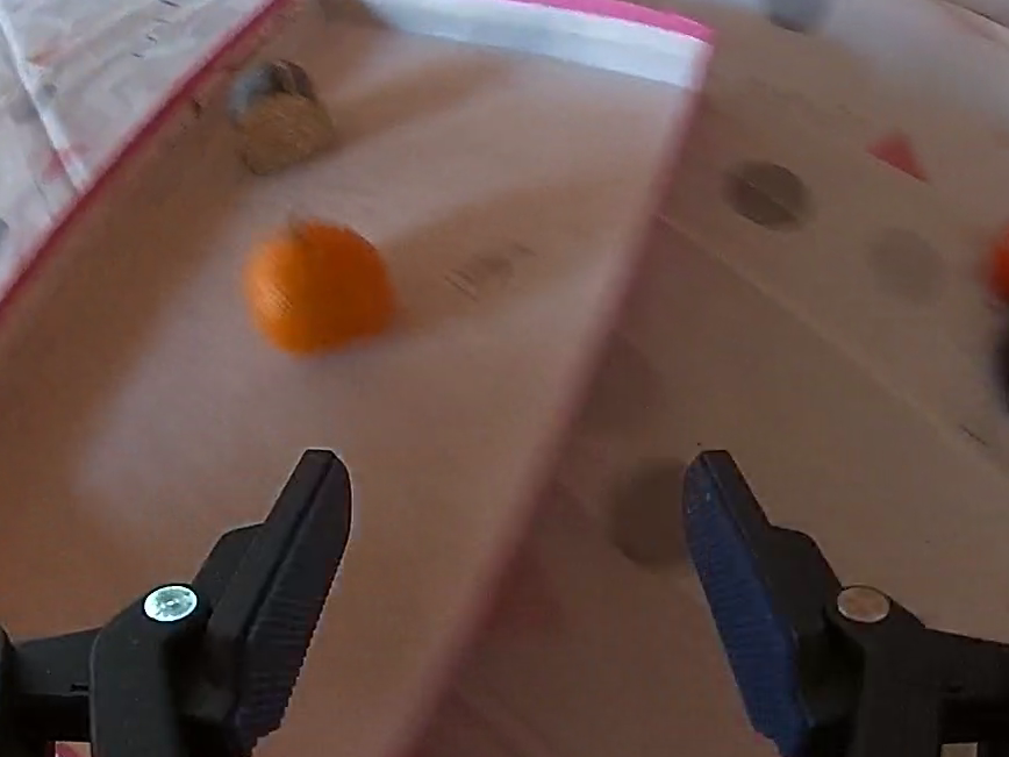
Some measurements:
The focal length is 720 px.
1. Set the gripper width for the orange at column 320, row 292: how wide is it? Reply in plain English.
I'd estimate 4.1 centimetres.
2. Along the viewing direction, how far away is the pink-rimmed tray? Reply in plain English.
Approximately 20.4 centimetres.
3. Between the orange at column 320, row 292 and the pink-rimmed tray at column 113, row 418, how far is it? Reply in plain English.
9.0 centimetres or so.
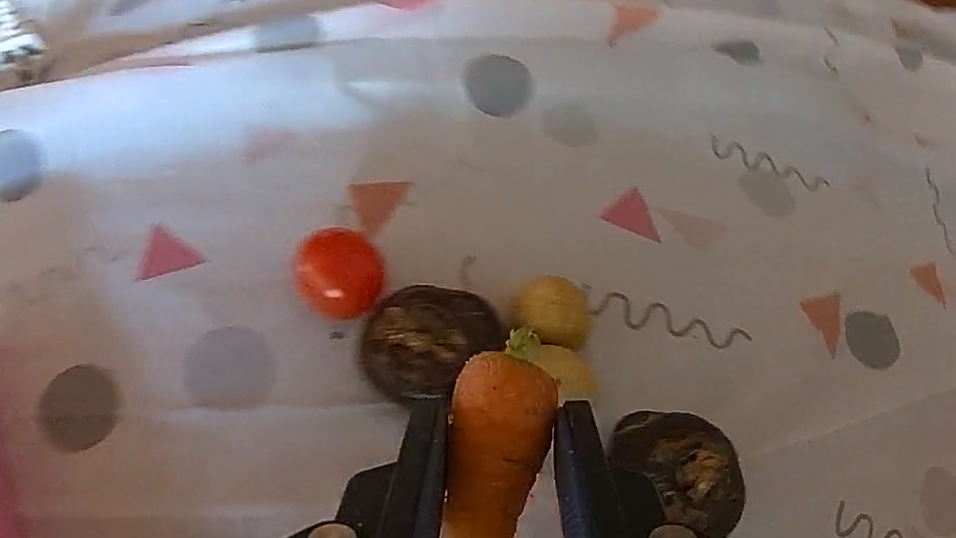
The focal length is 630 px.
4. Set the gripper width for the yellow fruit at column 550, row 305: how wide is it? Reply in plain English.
I'd estimate 2.5 centimetres.
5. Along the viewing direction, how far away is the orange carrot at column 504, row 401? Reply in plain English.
Approximately 11.2 centimetres.
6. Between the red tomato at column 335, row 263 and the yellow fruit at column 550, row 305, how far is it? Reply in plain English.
7.0 centimetres or so.
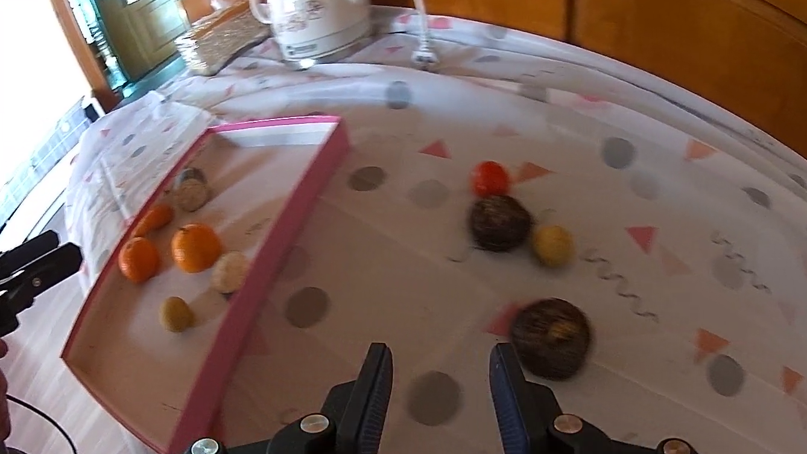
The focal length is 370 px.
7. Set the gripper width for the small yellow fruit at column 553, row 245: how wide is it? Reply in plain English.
I'd estimate 2.7 centimetres.
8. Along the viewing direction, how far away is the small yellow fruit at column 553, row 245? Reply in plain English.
Approximately 23.2 centimetres.
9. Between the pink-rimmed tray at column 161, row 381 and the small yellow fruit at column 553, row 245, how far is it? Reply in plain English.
29.4 centimetres or so.
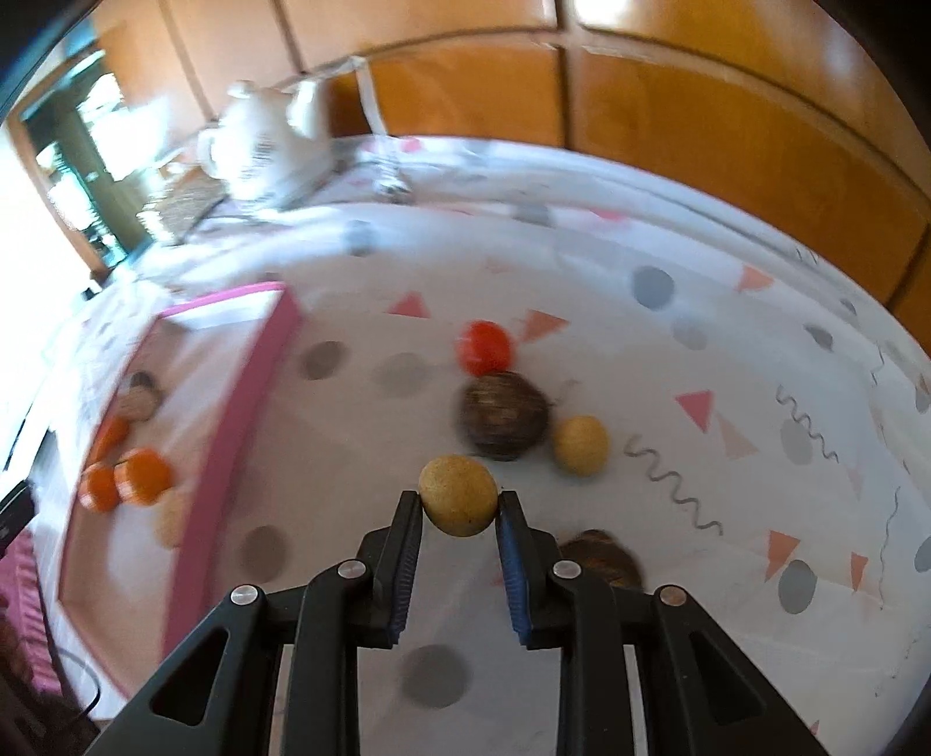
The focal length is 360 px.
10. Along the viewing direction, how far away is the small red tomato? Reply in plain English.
Approximately 17.9 centimetres.
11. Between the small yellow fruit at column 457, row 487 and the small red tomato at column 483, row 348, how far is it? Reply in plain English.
8.9 centimetres or so.
